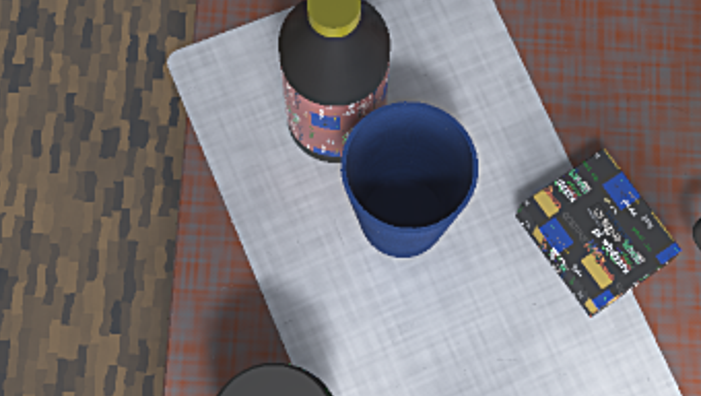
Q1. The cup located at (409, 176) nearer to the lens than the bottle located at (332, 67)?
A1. nope

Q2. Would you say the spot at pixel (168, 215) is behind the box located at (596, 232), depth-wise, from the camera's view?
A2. yep

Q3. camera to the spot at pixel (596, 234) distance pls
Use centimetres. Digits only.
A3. 90.8

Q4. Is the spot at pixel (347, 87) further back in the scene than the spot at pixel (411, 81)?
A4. nope

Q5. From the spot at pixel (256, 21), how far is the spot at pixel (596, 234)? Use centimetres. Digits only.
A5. 28.0

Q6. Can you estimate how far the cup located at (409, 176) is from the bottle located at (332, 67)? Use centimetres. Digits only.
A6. 15.1

